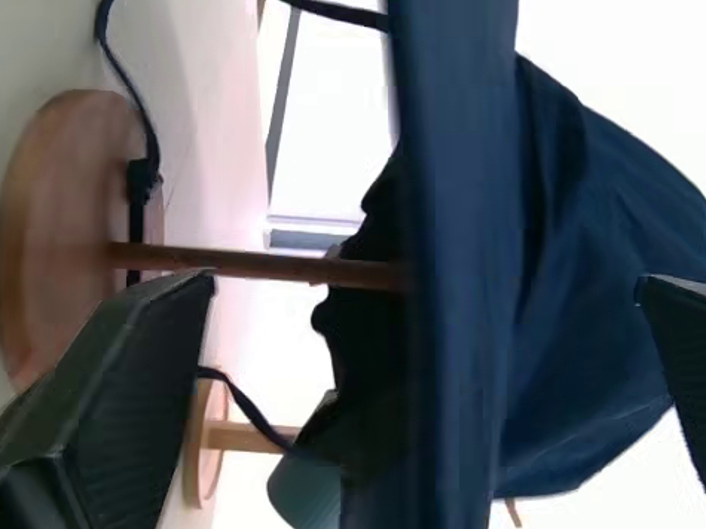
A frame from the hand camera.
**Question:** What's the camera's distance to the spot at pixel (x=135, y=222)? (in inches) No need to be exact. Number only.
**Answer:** 9

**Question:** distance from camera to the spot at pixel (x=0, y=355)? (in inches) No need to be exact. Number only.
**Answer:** 7

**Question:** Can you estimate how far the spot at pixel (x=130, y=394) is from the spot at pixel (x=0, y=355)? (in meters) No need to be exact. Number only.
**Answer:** 0.13

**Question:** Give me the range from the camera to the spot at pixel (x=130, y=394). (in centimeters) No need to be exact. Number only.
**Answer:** 7

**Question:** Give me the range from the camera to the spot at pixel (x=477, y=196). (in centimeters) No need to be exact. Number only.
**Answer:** 11

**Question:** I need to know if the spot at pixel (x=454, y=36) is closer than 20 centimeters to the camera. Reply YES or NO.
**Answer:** YES.

